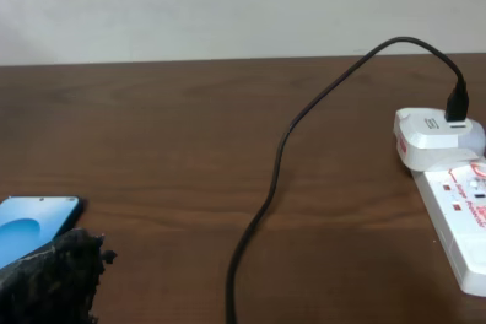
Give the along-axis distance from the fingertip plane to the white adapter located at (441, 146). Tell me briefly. 214 millimetres along the approach axis.
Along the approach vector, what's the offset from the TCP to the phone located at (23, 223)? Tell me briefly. Looks like 184 millimetres.
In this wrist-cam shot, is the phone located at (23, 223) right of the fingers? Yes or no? No
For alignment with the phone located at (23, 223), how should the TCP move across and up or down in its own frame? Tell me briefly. You'd move 216 millimetres to the left and 143 millimetres down.
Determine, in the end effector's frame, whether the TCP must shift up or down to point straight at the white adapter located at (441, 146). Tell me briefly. Go down.
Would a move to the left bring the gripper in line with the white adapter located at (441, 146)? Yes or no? No
